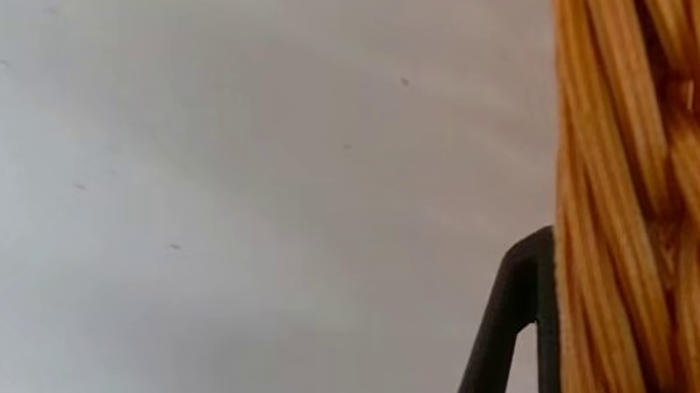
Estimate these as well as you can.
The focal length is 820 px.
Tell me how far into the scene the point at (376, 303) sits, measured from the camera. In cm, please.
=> 16.0 centimeters
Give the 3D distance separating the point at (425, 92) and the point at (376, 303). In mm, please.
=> 41 millimeters
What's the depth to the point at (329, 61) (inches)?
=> 5.8 inches
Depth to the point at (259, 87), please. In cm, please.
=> 14.8 centimeters
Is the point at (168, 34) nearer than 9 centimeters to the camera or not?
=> No
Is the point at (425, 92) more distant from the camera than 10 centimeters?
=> Yes
